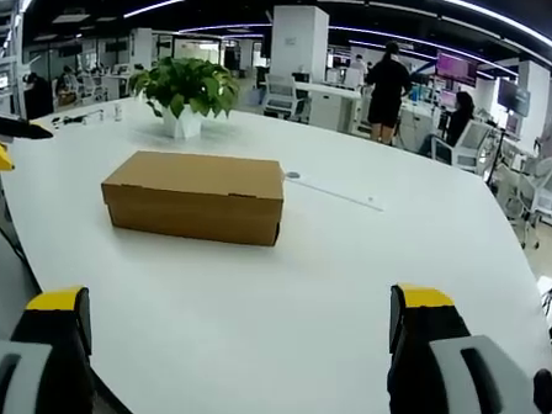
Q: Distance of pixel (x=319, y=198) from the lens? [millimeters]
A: ~581 millimeters.
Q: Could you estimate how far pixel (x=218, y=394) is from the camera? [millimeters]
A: ~208 millimeters.
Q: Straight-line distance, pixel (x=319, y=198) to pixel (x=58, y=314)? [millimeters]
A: ~548 millimeters.
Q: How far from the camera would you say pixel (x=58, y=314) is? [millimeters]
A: ~66 millimeters.
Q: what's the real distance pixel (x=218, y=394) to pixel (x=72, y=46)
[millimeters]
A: ~7594 millimeters.
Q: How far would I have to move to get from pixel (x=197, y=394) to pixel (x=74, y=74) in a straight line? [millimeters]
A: ~7416 millimeters.
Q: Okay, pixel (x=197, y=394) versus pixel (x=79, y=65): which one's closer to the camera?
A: Pixel (x=197, y=394).
